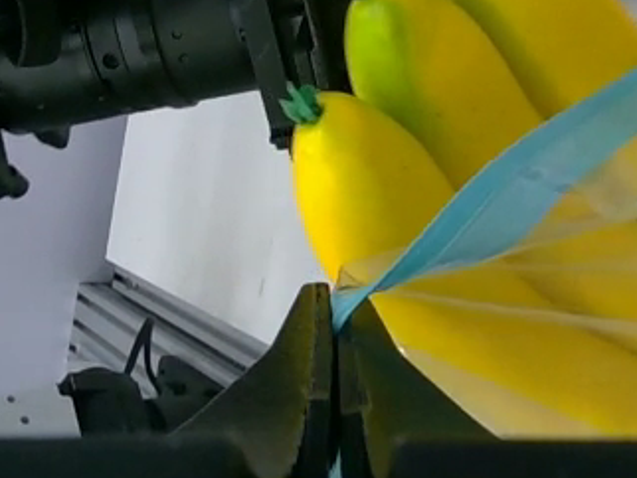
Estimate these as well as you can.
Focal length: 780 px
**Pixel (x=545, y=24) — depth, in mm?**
199 millimetres

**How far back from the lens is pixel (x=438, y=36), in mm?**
188 millimetres

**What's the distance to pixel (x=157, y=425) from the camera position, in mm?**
599 millimetres

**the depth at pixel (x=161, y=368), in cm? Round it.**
74 centimetres

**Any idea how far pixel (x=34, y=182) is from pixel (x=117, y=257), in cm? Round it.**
12 centimetres

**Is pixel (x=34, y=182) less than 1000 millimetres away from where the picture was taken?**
Yes

